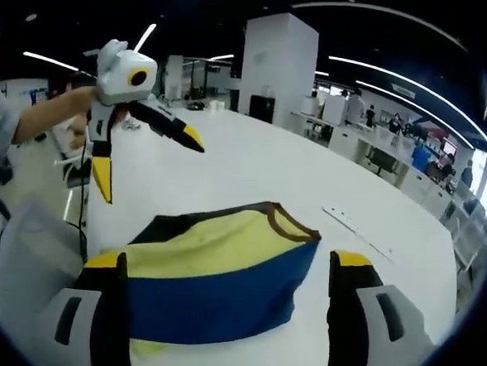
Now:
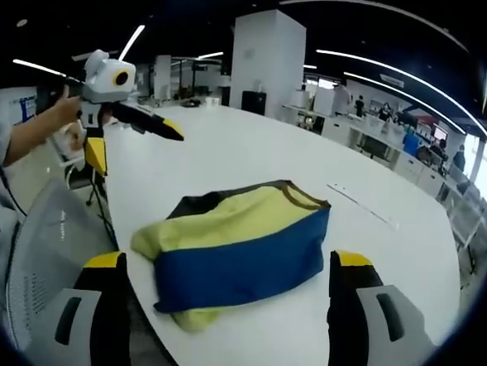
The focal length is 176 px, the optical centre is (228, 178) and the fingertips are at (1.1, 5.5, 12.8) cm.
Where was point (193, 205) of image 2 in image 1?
[163, 227]
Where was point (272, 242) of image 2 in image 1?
[248, 277]
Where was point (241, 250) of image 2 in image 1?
[209, 284]
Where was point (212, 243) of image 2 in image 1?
[177, 274]
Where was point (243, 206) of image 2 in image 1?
[217, 234]
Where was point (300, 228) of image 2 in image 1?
[280, 264]
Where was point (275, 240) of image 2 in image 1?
[252, 275]
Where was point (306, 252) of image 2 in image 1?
[278, 296]
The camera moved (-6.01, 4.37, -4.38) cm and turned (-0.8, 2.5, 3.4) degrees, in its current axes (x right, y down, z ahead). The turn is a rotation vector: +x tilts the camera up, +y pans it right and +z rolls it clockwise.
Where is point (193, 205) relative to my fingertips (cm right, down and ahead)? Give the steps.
In image 1: (163, 227)
Lens distortion: too large to triangulate
Estimated depth ≈ 38.0 cm
Right of the camera ≈ -7.8 cm
Down from the camera ≈ 6.1 cm
From the fingertips = (right, down, depth) - fingertips = (-7.8, 6.1, 38.0) - (1.1, 5.5, 12.8) = (-8.9, 0.6, 25.2) cm
Would closing now pinch that exact spot? no
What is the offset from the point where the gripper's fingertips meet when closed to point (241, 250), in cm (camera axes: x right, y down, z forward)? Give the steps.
In image 1: (209, 284)
Lens distortion: too large to triangulate
Estimated depth ≈ 27.7 cm
Right of the camera ≈ 2.1 cm
Down from the camera ≈ 12.2 cm
From the fingertips = (right, down, depth) - fingertips = (2.1, 12.2, 27.7) - (1.1, 5.5, 12.8) = (1.0, 6.7, 14.9) cm
Would closing now pinch that exact spot? no
